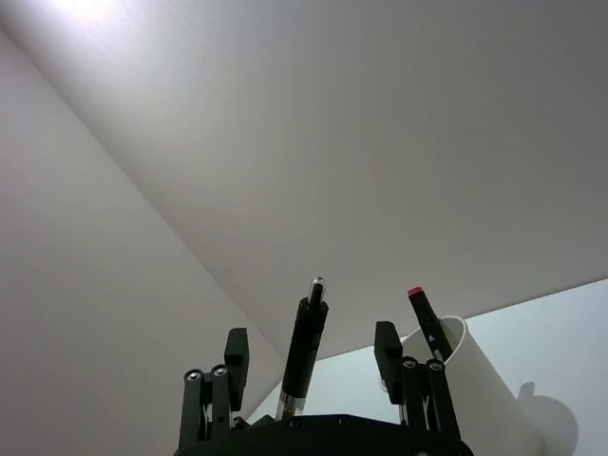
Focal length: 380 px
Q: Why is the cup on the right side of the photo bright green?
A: The cup on the right isn't bright green; it's white.
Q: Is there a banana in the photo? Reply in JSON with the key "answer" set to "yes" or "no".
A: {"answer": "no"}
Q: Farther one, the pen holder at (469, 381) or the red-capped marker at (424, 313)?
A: red-capped marker
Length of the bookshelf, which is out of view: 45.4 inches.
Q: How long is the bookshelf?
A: The bookshelf is 45.4 inches long.
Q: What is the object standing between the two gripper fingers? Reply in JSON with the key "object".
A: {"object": "pen"}
